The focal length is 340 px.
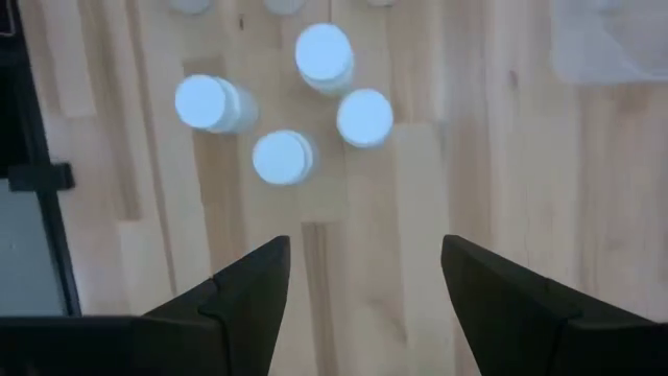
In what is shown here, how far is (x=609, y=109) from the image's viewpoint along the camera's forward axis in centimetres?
27.6

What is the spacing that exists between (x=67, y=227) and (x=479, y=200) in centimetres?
38.5

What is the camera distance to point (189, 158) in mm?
306

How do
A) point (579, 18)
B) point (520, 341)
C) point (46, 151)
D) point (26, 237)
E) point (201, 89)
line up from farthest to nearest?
1. point (26, 237)
2. point (46, 151)
3. point (579, 18)
4. point (201, 89)
5. point (520, 341)

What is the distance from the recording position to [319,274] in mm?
312

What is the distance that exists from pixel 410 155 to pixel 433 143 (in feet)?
0.071

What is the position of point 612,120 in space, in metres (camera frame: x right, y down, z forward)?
(0.228, -0.057, 0.277)

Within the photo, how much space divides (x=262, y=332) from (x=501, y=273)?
0.184 ft

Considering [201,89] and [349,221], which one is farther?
[349,221]

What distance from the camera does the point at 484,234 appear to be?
29.7 cm

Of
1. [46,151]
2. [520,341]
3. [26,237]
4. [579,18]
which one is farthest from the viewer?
[26,237]

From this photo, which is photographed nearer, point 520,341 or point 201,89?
point 520,341

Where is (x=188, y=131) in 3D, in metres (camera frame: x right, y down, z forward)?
(-0.131, -0.053, 0.303)

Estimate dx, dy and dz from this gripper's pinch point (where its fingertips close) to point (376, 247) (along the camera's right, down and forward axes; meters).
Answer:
(0.026, 0.033, 0.196)

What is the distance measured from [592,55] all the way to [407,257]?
0.223 meters

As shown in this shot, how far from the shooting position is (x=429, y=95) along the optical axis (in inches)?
11.19

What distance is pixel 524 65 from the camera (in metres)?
0.275

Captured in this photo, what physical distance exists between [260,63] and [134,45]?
4.50 inches

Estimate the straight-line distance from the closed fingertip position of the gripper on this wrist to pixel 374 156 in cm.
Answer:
19.3

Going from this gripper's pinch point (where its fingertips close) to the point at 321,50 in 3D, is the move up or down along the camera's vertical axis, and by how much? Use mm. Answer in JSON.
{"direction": "up", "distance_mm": 108}

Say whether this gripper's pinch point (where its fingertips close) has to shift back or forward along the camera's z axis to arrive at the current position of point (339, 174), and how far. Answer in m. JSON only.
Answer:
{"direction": "forward", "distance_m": 0.189}

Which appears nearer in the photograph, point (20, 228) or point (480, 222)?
point (480, 222)

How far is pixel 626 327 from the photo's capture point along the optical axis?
4.7 cm

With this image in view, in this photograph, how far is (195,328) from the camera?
0.050m

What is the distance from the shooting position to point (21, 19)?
11.75 inches

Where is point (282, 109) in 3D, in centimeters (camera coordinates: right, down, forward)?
(-4.6, -7.0, 29.4)

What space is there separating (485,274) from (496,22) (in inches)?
10.45
